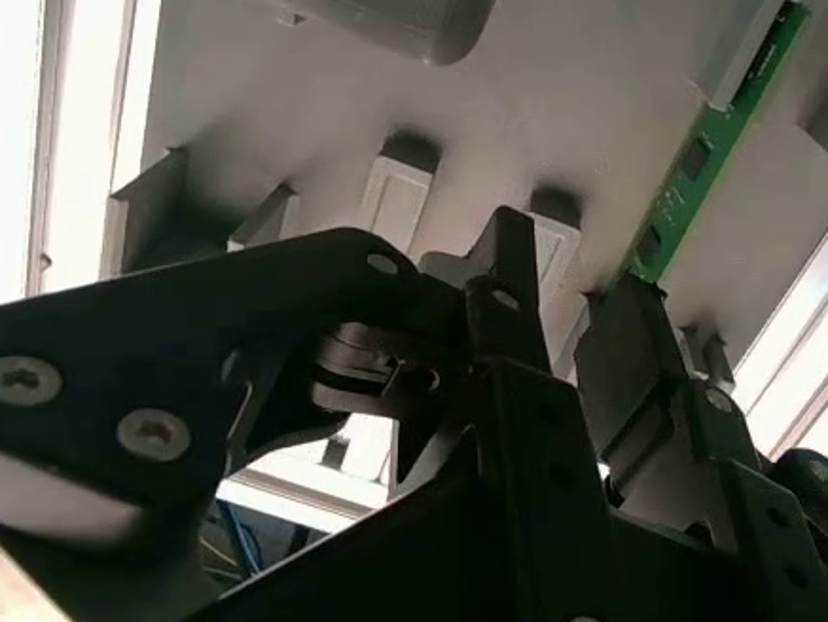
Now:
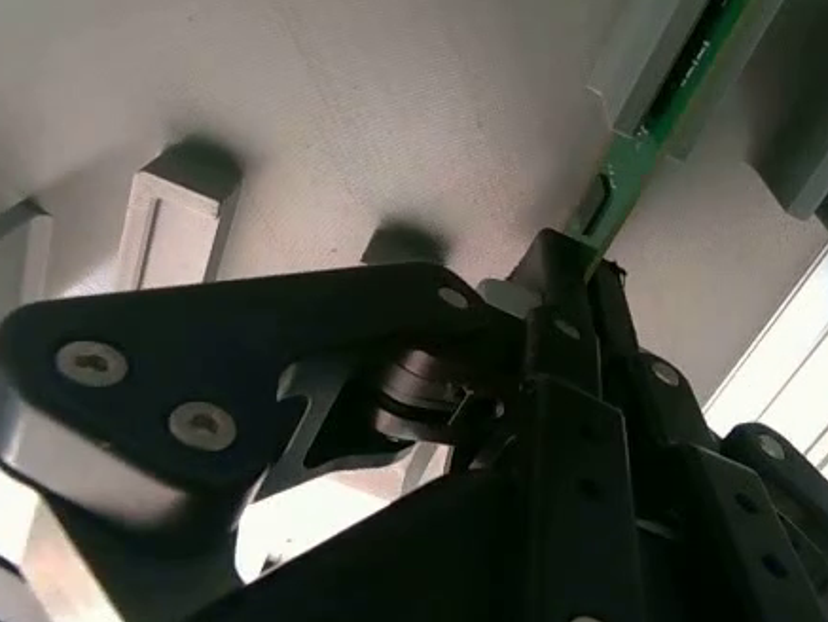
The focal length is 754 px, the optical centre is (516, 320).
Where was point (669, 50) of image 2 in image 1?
[748, 52]
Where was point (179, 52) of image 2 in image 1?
[403, 73]
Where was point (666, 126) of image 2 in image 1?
[749, 102]
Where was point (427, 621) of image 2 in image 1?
on the gripper
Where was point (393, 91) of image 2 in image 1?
[550, 91]
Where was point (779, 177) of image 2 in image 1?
[823, 134]
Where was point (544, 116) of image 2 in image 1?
[655, 102]
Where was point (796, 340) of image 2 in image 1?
out of view
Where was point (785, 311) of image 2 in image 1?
out of view
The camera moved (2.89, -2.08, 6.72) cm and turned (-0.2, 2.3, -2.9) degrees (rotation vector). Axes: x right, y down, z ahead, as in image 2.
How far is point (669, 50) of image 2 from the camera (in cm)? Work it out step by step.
Match in image 1: (748, 52)
Lens distortion: small
With the camera's turn undone = (748, 52) rotated by (0.2, -2.3, 2.9) degrees = (729, 63)
Parallax in x = 729 - 669 = 60 px
Pixels from centre = 729 - 516 = 213 px
Depth = (focal length * move right - pixels from centre * move ahead) / parallax = (754 * 2.89 - 213 * 6.72) / 60 = (2179.06 - 1431.36) / 60 = 747.7 / 60 = 12.5 cm
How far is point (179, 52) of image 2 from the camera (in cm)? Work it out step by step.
Match in image 1: (403, 73)
Lens distortion: small
With the camera's turn undone = (403, 73) rotated by (0.2, -2.3, 2.9) degrees = (385, 62)
Parallax in x = 385 - 179 = 206 px
Pixels from centre = 385 - 516 = -131 px
Depth = (focal length * move right - pixels from centre * move ahead) / parallax = (754 * 2.89 - (-131) * 6.72) / 206 = (2179.06 - (-880.32)) / 206 = 3059.38 / 206 = 14.9 cm
